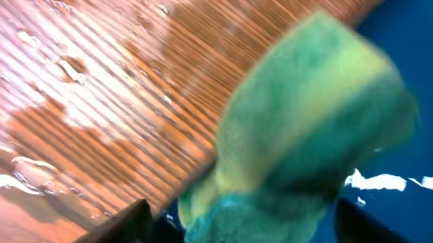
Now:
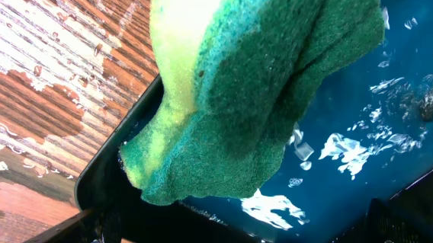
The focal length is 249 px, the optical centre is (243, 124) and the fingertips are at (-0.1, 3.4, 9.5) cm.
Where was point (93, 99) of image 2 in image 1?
[149, 154]
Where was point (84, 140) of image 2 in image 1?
[135, 188]
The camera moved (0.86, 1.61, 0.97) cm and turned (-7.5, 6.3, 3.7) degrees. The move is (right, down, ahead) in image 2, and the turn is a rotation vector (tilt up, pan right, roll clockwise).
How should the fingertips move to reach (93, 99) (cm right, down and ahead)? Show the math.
In image 1: (149, 154)
Lens distortion: small
Without the rotation = (149, 154) rotated by (7.5, -6.3, -3.7) degrees = (118, 129)
Disparity in y = 129 - 99 = 30 px
Pixels from centre = 129 - 124 = 5 px
Depth = (focal length * move down - pixels from centre * move ahead) / disparity = (249 * 1.61 - 5 * 0.97) / 30 = (400.89 - 4.85) / 30 = 396.04 / 30 = 13.2 cm
Right of the camera: about -8.1 cm
Down from the camera: about -1.4 cm
From the fingertips = (right, down, depth) - fingertips = (-8.1, -1.4, 13.2) - (-0.1, 3.4, 9.5) = (-8.0, -4.8, 3.7) cm
Would the fingertips close on that exact spot? no
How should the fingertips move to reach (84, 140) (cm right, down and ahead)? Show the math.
In image 1: (135, 188)
Lens distortion: small
Without the rotation = (135, 188) rotated by (7.5, -6.3, -3.7) degrees = (108, 165)
Disparity in y = 165 - 140 = 25 px
Pixels from centre = 165 - 124 = 41 px
Depth = (focal length * move down - pixels from centre * move ahead) / disparity = (249 * 1.61 - 41 * 0.97) / 25 = (400.89 - 39.77) / 25 = 361.12 / 25 = 14.4 cm
Right of the camera = (x - centre x) * depth / focal length = (84 - 243) * 14.4 / 249 = -9.2 cm
Down from the camera = (y - centre y) * depth / focal length = (140 - 124) * 14.4 / 249 = 0.9 cm
From the fingertips = (right, down, depth) - fingertips = (-9.2, 0.9, 14.4) - (-0.1, 3.4, 9.5) = (-9.1, -2.5, 4.9) cm
Would the fingertips close on that exact spot? no
